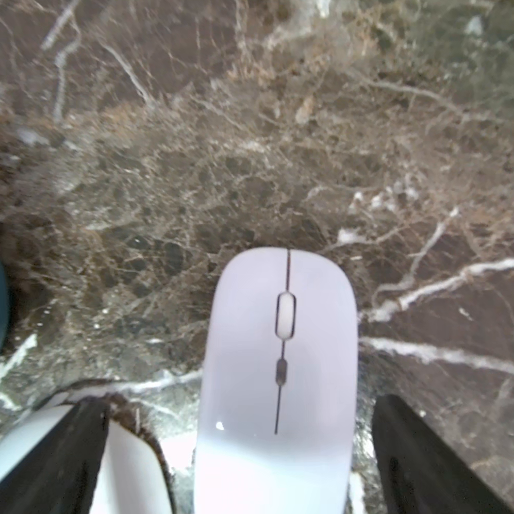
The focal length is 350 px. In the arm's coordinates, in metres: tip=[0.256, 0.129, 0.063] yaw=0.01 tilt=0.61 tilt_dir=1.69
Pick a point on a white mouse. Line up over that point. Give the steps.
White mouse: pixel (277, 429)
Spot straight below the gripper: (242, 381)
Error right in the picture ≈ 0.013 m
Error up in the picture ≈ -0.014 m
Picture right, in the arm's axes = (cos(yaw), sin(yaw)) = (cos(0.01), sin(0.01)) = (1.000, 0.010)
Picture up, in the arm's axes = (-sin(yaw), cos(yaw)) = (-0.010, 1.000)
Move = error right · picture right + error up · picture up = 0.013 · (1.000, 0.010) + (-0.014) · (-0.010, 1.000) = (0.013, -0.014) m
Goal = tip + move = (0.256, 0.129) + (0.013, -0.014) = (0.269, 0.115) m
Distance to move = √(0.013² + (-0.014)²) = 0.019 m
Lined up before moving (within 0.02 m)? 0.019 < 0.02, so yes
